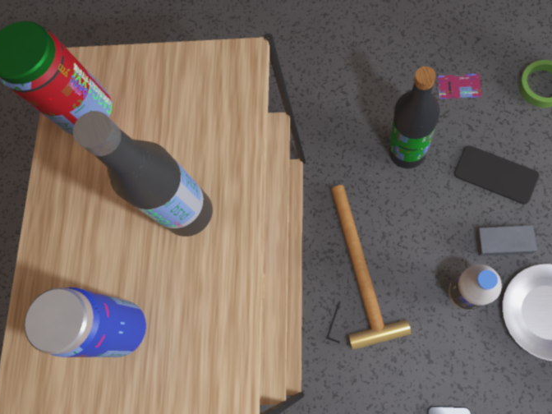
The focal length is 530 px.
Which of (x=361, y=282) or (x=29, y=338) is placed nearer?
(x=29, y=338)

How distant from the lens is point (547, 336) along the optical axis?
92.2cm

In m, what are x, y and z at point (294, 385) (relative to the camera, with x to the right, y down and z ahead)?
(0.034, 0.325, 0.957)

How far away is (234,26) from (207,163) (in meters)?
0.673

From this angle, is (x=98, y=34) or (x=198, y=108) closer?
(x=198, y=108)

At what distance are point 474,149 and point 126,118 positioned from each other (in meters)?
0.687

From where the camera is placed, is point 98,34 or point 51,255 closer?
point 51,255

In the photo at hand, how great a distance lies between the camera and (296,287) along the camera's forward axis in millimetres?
1006

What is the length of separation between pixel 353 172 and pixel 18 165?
0.732 meters

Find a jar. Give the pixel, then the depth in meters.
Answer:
(45,74), 0.552 meters

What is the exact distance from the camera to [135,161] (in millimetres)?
445

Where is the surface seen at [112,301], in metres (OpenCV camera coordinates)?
(-0.161, 0.093, 0.529)

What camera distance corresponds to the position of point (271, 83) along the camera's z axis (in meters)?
1.152

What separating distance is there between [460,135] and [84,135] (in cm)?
83.9

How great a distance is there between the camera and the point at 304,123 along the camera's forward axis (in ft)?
3.653

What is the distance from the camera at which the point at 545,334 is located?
92.4 cm

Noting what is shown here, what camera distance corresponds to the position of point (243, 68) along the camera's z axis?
2.182ft

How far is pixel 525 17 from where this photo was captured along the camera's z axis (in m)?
1.106

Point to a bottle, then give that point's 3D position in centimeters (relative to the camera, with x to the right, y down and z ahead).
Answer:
(145, 176), at (-11.2, -2.7, 46.2)
